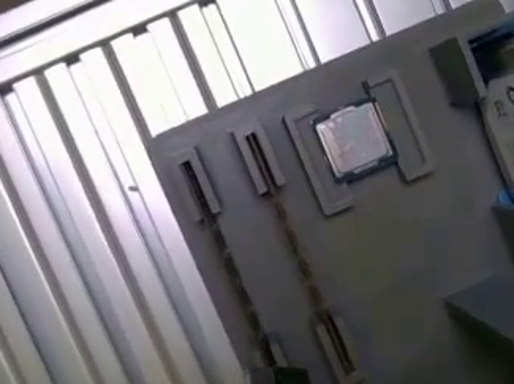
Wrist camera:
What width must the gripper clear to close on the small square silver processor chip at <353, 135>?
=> Approximately 3.3 cm
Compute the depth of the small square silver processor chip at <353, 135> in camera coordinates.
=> Approximately 32.6 cm
